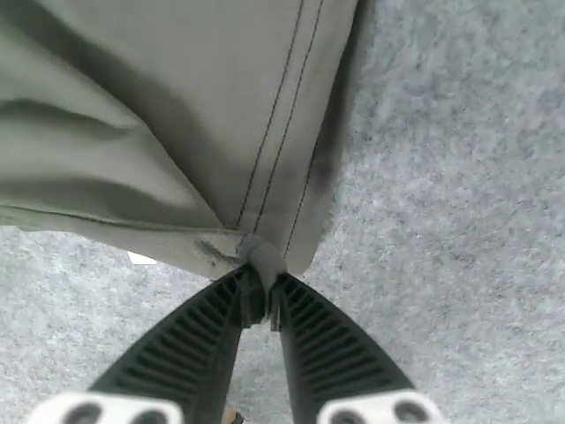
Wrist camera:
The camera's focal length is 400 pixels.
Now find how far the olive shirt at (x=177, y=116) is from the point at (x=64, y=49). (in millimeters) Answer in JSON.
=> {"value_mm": 47}
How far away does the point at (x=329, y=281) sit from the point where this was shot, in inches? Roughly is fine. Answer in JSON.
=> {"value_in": 8}
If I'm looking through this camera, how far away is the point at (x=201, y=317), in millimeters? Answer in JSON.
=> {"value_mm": 104}
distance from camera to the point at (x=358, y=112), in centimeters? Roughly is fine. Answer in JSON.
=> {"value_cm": 16}
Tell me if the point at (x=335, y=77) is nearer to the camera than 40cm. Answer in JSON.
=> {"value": true}
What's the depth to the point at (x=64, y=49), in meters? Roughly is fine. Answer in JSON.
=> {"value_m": 0.15}
